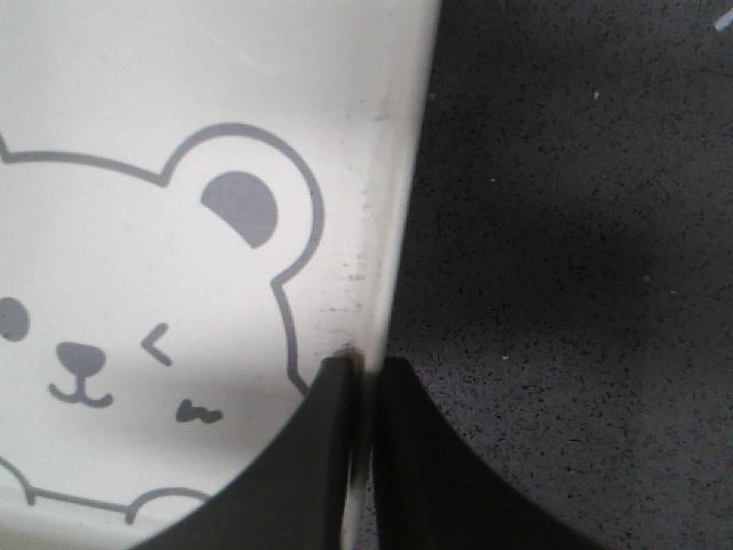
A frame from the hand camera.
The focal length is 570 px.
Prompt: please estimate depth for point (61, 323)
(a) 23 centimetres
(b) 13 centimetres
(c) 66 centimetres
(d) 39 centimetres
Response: b

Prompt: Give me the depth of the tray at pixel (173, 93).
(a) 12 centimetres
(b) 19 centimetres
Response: a

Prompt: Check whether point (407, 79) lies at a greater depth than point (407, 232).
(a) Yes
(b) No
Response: b

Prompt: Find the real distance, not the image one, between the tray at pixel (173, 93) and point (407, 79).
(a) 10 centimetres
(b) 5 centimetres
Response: b

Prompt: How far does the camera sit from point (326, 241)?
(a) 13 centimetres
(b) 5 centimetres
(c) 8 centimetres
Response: a

